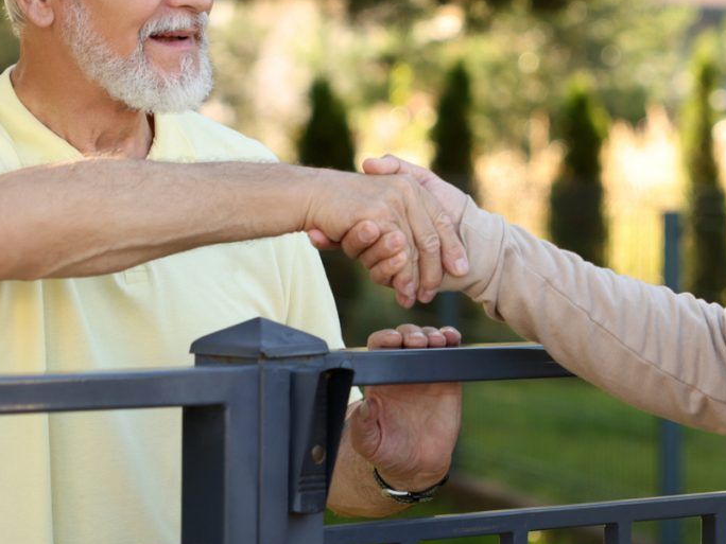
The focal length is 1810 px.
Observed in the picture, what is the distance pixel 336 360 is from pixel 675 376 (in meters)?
0.50

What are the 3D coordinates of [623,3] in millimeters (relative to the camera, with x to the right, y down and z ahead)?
(3925, -4055, 26998)

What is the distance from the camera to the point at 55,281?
7.21ft

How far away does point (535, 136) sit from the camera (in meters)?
25.2

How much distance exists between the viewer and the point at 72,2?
2353 millimetres

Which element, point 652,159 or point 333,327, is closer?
point 333,327

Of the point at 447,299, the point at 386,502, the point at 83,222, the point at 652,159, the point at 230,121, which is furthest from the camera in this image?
the point at 230,121

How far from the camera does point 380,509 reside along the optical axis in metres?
2.44

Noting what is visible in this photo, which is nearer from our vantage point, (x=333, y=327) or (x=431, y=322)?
(x=333, y=327)

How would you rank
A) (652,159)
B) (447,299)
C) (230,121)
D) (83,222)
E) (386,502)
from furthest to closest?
(230,121) > (652,159) > (447,299) > (386,502) > (83,222)

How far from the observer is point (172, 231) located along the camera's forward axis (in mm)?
2009

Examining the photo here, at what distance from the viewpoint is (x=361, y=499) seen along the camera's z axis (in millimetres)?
2452

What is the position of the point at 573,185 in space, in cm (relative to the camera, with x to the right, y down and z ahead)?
(121, -50, 1033)

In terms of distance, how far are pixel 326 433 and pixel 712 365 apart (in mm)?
556

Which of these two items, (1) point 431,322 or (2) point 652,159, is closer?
(1) point 431,322

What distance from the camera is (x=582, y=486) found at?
30.1ft

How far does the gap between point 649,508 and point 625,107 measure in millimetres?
24785

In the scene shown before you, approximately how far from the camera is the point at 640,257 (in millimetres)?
9449

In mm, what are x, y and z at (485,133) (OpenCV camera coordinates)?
(1798, -2042, 26461)

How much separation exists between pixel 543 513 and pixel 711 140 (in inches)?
525

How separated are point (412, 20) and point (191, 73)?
8538mm

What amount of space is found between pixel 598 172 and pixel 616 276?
41.6ft

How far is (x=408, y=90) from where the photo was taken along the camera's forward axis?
2527cm
